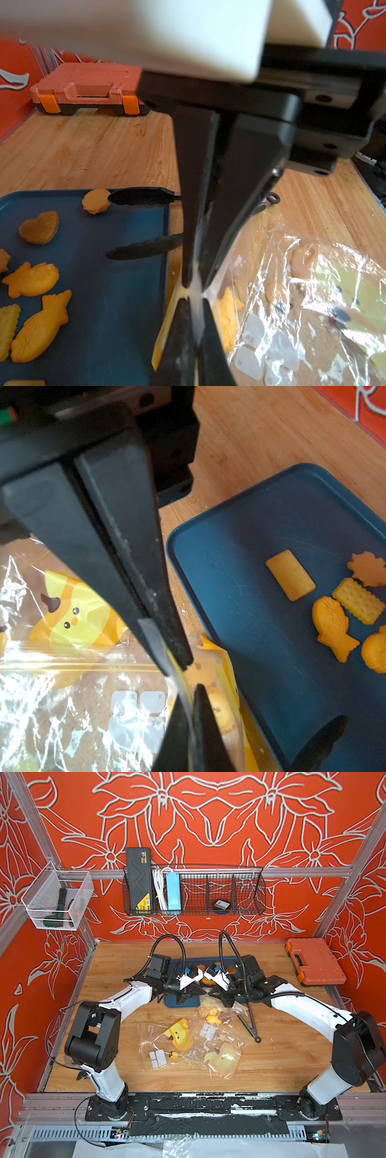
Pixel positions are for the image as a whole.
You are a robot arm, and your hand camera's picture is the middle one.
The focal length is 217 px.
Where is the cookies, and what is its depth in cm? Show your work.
Location: (357, 599)
Endpoints: (350, 612), (367, 590)
Apparent size = √((367 − 350)² + (612 − 590)²) = 28 px
Physical size ≈ 3.2 cm
Depth = focal length × physical size ÷ apparent size = 217 × 3.2 ÷ 28 = 24.8 cm
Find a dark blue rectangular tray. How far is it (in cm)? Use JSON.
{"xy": [241, 586], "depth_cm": 27.5}
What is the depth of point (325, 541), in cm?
29.1
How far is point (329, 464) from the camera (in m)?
0.35
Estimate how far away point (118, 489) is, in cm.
6.7
